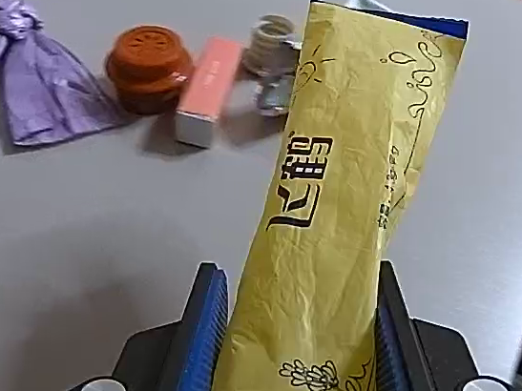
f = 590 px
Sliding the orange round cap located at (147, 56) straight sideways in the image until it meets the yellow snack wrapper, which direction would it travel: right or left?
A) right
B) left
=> A
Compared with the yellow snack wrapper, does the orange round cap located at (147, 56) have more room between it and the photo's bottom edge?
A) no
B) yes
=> B
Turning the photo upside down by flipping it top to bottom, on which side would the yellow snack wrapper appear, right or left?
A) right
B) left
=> A
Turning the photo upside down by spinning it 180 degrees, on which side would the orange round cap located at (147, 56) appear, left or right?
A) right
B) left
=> A
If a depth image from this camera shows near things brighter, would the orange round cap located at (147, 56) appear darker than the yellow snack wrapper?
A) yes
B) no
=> A
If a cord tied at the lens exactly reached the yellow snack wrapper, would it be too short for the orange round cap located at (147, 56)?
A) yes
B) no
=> A
